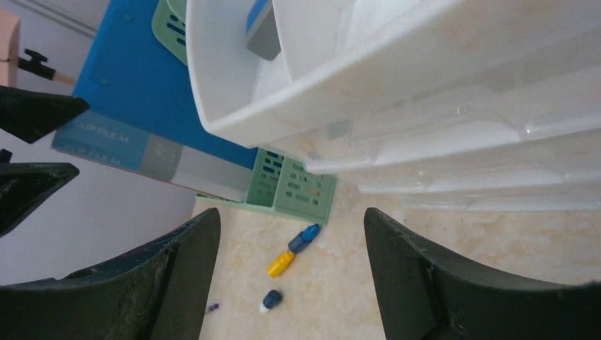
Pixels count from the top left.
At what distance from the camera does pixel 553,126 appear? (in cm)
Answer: 12.4
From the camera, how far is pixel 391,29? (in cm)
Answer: 8.7
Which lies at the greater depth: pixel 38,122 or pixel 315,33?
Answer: pixel 38,122
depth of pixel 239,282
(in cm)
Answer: 56.9
